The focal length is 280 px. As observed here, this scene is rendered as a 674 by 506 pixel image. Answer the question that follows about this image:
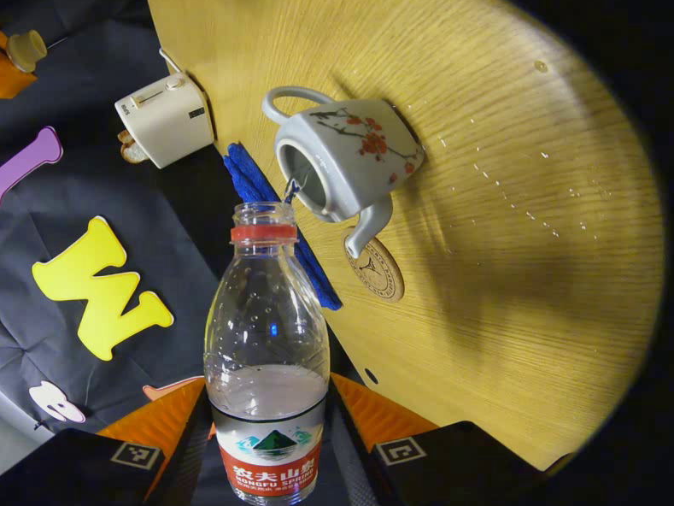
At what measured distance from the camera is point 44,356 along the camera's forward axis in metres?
0.373

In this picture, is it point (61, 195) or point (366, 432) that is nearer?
point (366, 432)

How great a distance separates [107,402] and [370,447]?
874mm

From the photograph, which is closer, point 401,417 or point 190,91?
point 401,417

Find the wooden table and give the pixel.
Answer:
(495, 313)

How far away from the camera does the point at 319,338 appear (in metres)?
0.107

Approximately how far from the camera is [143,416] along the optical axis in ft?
0.228

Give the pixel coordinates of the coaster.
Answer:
[375, 268]

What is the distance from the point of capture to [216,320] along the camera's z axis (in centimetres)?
9.6

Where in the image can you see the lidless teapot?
(344,159)

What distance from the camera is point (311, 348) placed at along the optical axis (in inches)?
4.00

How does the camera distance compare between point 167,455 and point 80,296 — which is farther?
point 80,296

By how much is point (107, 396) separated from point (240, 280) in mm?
832

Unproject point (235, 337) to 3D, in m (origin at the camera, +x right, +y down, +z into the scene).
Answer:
(-0.037, 0.036, 0.092)

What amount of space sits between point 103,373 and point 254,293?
0.767 meters

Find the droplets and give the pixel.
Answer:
(497, 179)

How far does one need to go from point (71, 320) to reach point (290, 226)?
28.96 inches

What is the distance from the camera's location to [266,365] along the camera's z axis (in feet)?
0.301

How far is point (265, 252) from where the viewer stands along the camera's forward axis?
0.100 metres

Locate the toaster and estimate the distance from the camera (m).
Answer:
(166, 118), 0.327 m

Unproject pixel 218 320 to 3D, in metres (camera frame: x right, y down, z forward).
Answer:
(-0.046, 0.030, 0.096)

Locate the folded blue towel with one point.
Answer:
(246, 179)

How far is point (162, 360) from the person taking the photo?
528mm
